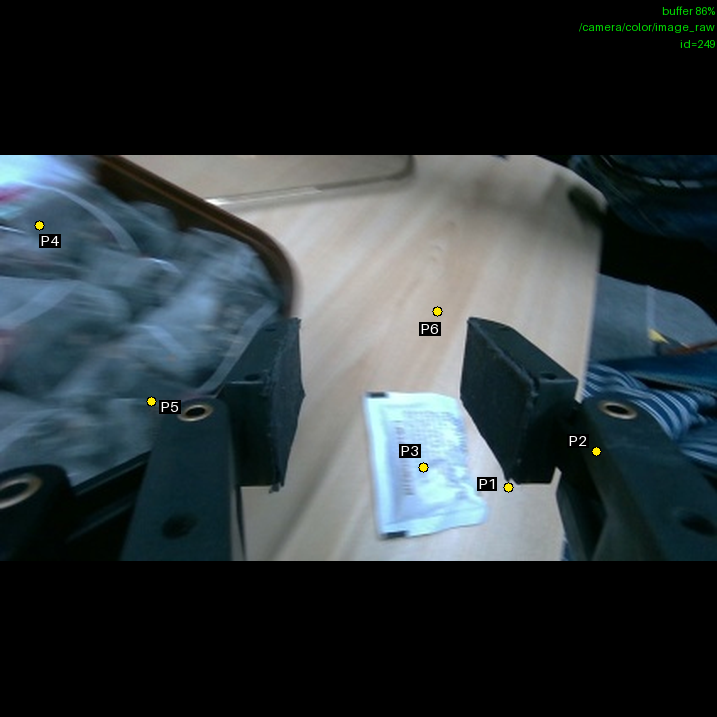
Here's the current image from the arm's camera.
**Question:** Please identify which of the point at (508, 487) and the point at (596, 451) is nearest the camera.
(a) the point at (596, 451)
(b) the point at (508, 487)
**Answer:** (a)

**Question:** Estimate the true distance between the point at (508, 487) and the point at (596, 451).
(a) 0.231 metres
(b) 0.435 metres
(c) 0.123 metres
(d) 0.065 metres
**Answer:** (c)

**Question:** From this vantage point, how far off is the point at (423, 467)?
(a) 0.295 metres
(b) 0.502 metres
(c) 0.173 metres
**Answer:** (c)

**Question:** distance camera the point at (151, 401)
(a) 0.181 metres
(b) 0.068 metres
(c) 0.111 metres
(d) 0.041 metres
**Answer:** (c)

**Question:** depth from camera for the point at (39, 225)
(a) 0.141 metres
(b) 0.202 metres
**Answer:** (a)

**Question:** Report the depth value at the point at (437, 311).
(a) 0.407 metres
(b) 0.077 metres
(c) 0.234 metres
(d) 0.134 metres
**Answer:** (c)

